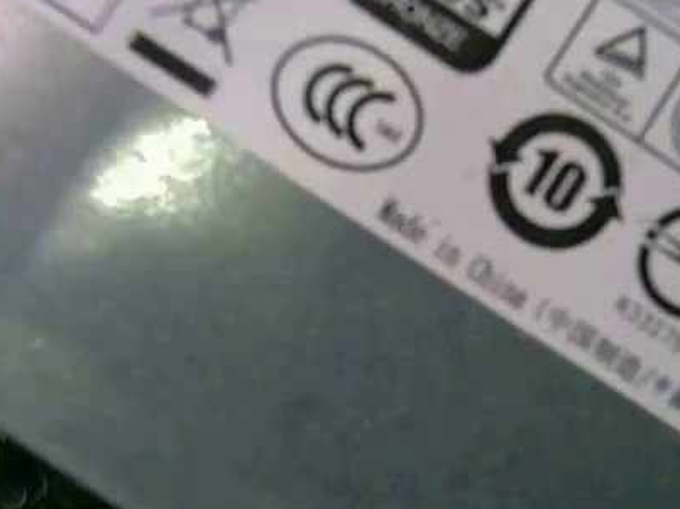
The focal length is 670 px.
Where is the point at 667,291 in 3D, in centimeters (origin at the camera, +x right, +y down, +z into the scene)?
(1.7, 0.2, 3.3)

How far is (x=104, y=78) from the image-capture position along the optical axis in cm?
3.5

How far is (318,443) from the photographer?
3.4cm

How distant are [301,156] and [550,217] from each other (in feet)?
0.043

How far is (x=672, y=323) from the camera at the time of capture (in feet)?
0.108

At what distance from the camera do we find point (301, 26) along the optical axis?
0.115ft

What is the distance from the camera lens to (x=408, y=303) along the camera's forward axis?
3.4 centimetres

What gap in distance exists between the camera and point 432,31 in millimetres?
35

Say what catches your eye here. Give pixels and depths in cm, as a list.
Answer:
- grey power supply box (432, 420): 3.3 cm

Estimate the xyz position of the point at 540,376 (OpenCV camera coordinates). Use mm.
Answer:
(10, 6, 33)

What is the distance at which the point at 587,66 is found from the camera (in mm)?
34

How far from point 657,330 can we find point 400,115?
0.057 feet

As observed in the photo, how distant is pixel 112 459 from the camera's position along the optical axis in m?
0.034

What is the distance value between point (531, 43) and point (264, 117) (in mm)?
14

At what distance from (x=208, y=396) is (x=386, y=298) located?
0.40 inches
